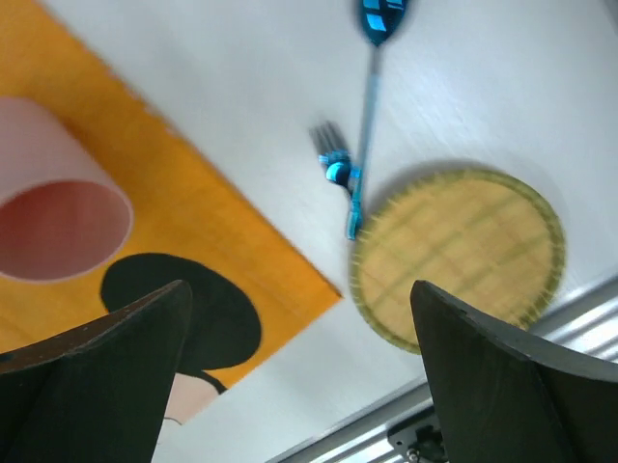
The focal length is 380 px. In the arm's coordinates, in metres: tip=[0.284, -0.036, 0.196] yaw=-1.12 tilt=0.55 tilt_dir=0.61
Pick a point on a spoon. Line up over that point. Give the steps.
Spoon: at (380, 16)
Going straight down, the gripper lands at: (323, 188)
Gap right in the picture ≈ 0.038 m
Gap up in the picture ≈ 0.129 m
Picture right, in the arm's axes = (cos(yaw), sin(yaw)) = (cos(-1.12), sin(-1.12)) = (0.436, -0.900)
Picture up, in the arm's axes = (-sin(yaw), cos(yaw)) = (0.900, 0.436)
Move = gap right · picture right + gap up · picture up = 0.038 · (0.436, -0.900) + 0.129 · (0.900, 0.436) = (0.133, 0.022) m
New position = tip + move = (0.284, -0.036) + (0.133, 0.022) = (0.417, -0.014) m
Distance to move = √(0.133² + 0.022²) = 0.135 m
Lined up before moving (within 0.02 m)? 0.135 ≥ 0.02, so no
